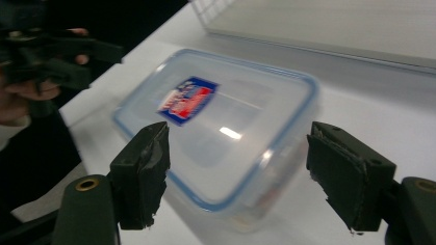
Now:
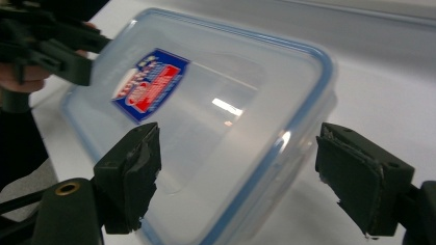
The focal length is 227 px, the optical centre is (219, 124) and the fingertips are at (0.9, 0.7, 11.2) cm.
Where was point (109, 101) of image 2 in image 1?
[155, 112]
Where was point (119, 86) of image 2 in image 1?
[163, 102]
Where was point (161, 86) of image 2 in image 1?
[198, 101]
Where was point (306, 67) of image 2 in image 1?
[299, 88]
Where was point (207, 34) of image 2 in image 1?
[231, 67]
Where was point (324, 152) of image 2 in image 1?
[314, 150]
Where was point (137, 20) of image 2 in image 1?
[175, 57]
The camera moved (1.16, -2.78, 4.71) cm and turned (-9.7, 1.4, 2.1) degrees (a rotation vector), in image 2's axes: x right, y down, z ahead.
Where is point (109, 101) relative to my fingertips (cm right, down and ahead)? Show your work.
In image 1: (155, 112)
Lens distortion: small
Corrected for the turn = (155, 112) rotated by (9.7, -1.4, -2.1) degrees = (146, 75)
Disparity in x = 146 - 109 = 37 px
Pixels from centre = 146 - 219 = -73 px
Depth = (focal length * move right - pixels from centre * move ahead) / disparity = (227 * 1.16 - (-73) * 4.71) / 37 = (263.32 - (-343.83)) / 37 = 607.15 / 37 = 16.4 cm
Right of the camera = (x - centre x) * depth / focal length = (109 - 219) * 16.4 / 227 = -7.9 cm
Down from the camera = (y - centre y) * depth / focal length = (101 - 124) * 16.4 / 227 = -1.7 cm
Offset = (right, down, depth) - fingertips = (-7.9, -1.7, 16.4) - (0.9, 0.7, 11.2) = (-8.8, -2.4, 5.2) cm
Would the fingertips close on that exact spot? no
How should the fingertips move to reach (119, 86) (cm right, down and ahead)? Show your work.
In image 1: (163, 102)
Lens distortion: small
Corrected for the turn = (163, 102) rotated by (9.7, -1.4, -2.1) degrees = (154, 64)
Disparity in x = 154 - 119 = 35 px
Pixels from centre = 154 - 219 = -65 px
Depth = (focal length * move right - pixels from centre * move ahead) / disparity = (227 * 1.16 - (-65) * 4.71) / 35 = (263.32 - (-306.15)) / 35 = 569.47 / 35 = 16.3 cm
Right of the camera = (x - centre x) * depth / focal length = (119 - 219) * 16.3 / 227 = -7.2 cm
Down from the camera = (y - centre y) * depth / focal length = (86 - 124) * 16.3 / 227 = -2.7 cm
Offset = (right, down, depth) - fingertips = (-7.2, -2.7, 16.3) - (0.9, 0.7, 11.2) = (-8.1, -3.4, 5.1) cm
Would the fingertips close on that exact spot? no
